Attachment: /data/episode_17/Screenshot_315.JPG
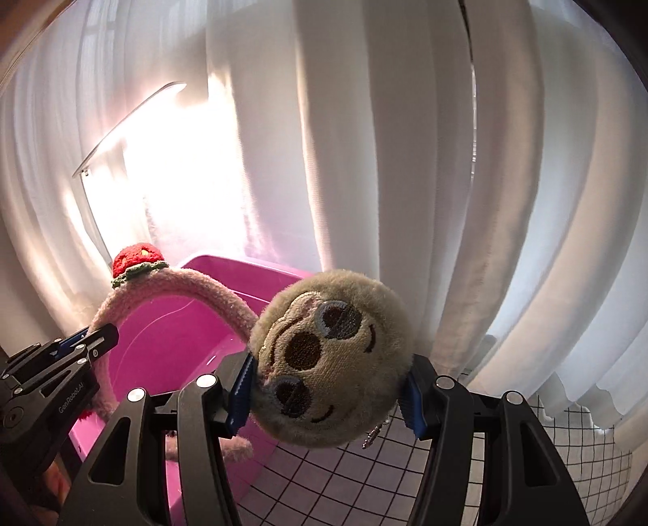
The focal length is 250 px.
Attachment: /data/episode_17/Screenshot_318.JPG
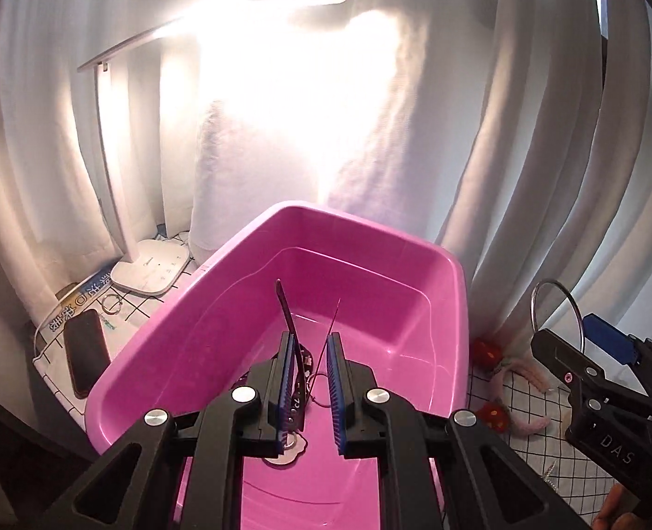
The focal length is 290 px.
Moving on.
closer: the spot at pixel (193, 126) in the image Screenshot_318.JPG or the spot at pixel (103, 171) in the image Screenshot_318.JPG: the spot at pixel (103, 171) in the image Screenshot_318.JPG
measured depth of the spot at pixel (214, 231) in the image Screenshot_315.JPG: 17.5 inches
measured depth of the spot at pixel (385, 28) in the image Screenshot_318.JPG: 8.6 inches
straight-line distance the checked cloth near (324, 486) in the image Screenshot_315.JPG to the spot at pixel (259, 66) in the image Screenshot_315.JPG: 20.0 inches
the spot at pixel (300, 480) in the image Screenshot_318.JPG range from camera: 10.3 inches
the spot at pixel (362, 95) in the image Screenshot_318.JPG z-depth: 11.0 inches
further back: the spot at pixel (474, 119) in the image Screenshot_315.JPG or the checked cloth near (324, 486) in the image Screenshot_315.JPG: the checked cloth near (324, 486) in the image Screenshot_315.JPG
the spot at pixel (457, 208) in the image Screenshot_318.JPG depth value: 12.2 inches
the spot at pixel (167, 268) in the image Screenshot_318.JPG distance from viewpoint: 18.3 inches
